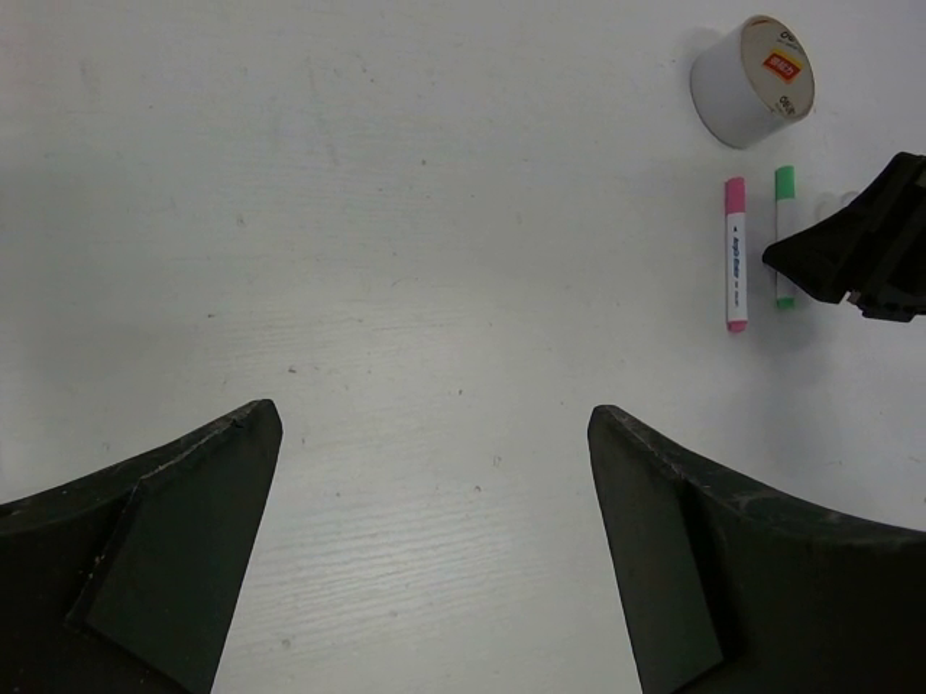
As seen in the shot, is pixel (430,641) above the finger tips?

no

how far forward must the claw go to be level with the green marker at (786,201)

12 inches

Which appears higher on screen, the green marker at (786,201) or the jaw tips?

the green marker at (786,201)

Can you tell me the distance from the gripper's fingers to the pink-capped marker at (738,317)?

14 inches

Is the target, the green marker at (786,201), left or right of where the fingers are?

right

